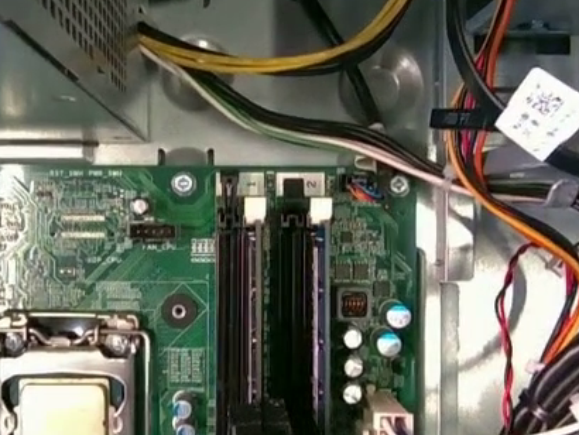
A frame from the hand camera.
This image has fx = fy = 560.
The surface at column 249, row 106 is less than 4 inches from camera, true?
No.

Give me the depth of the green motherboard at column 60, row 233. [inches] Reply in plain English.
7.2 inches, roughly.

In this picture, how far from the camera is the surface at column 17, row 396? [inches] Reply in plain English.
It's about 6.9 inches away.

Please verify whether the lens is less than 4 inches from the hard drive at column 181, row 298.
I don't see a hard drive.

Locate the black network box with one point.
I'd need a view that shows the black network box, and this one doesn't.

